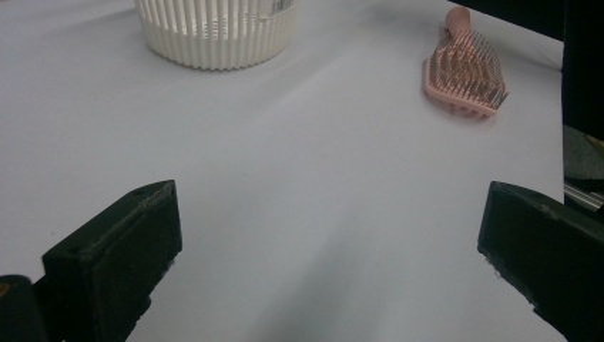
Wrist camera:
depth separation point column 220, row 201 to point column 294, row 166 (m) = 0.029
closest to lens, point column 368, row 178 or point column 326, row 22 = point column 368, row 178
range to point column 136, row 99 (m) = 0.235
point column 275, row 146 z distance from camera (m) = 0.227
depth at point column 352, row 185 (m) = 0.214
